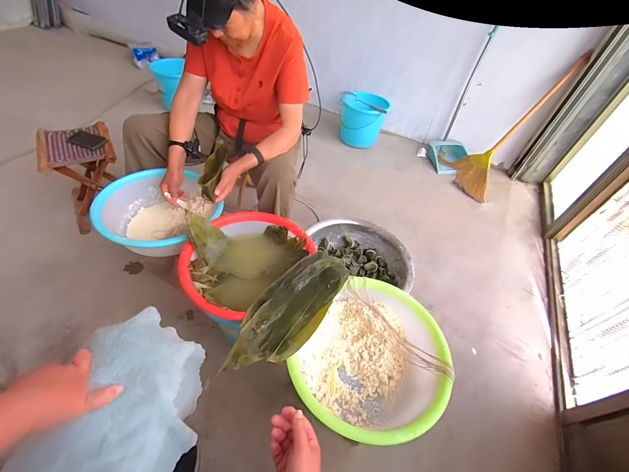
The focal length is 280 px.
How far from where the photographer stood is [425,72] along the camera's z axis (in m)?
1.73

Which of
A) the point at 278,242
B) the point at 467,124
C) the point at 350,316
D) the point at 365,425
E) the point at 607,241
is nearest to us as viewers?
the point at 365,425

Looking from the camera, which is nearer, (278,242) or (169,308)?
(278,242)

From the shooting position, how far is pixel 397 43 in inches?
68.64

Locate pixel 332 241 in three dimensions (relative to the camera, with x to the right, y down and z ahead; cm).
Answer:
(7.7, 2.5, 123.0)

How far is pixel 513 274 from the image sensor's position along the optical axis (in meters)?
1.17

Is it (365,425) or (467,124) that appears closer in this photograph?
(365,425)

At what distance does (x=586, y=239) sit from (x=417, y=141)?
1.10 meters

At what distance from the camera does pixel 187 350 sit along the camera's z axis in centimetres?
57.6

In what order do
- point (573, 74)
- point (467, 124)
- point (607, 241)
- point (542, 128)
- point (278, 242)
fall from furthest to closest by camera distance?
point (467, 124)
point (542, 128)
point (573, 74)
point (607, 241)
point (278, 242)

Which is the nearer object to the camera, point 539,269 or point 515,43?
point 539,269

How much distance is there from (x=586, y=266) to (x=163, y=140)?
1.59 m

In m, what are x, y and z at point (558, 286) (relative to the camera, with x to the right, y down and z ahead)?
(0.937, 0.194, 1.093)

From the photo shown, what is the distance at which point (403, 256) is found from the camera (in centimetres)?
109.8

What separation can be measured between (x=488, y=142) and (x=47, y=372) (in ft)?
6.52

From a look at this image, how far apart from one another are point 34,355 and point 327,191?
1.32 m

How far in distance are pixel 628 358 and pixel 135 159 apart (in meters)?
1.56

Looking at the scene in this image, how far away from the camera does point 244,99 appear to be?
38.07 inches

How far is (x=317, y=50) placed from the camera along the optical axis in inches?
78.63

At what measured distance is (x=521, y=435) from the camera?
0.80 meters

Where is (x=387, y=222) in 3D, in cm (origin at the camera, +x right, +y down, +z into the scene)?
(36.4, -6.5, 141.5)

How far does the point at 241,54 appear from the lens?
35.59 inches

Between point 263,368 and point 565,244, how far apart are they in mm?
1315
